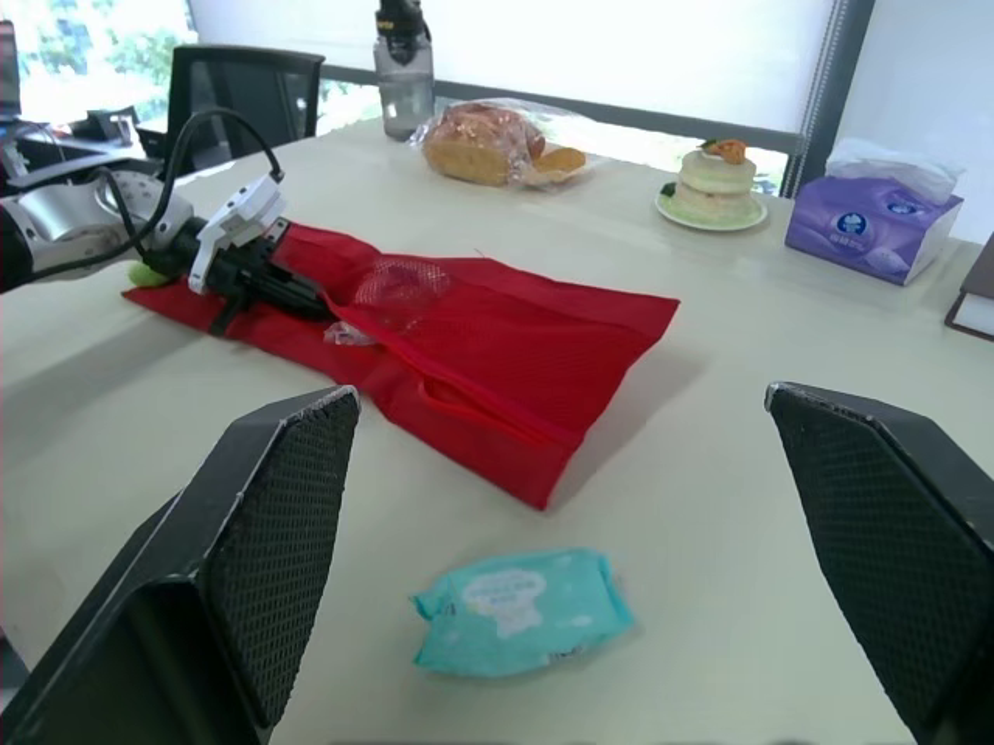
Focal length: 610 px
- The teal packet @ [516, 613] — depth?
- 27.9 cm
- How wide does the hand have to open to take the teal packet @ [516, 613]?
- 5.3 cm
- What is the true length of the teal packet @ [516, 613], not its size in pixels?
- 9.3 cm
